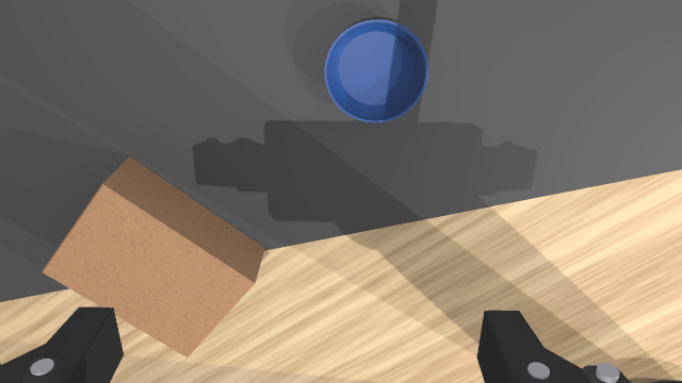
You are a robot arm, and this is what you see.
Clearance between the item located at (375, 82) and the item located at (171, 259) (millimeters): 97 mm
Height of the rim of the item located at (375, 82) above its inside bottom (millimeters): 9 mm
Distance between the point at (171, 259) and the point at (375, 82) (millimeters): 140 mm
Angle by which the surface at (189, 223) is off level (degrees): 90°
